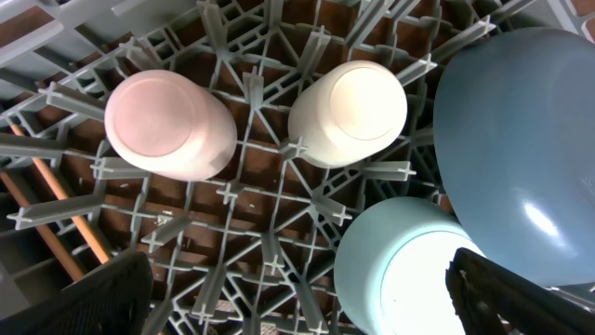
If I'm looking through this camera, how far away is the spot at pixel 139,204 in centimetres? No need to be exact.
25 cm

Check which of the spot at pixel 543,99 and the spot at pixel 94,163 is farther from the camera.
The spot at pixel 94,163

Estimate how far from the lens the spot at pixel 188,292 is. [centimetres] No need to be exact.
26 cm

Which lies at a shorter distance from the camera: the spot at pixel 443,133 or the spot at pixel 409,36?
The spot at pixel 443,133

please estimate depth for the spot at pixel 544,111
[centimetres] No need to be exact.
18 cm

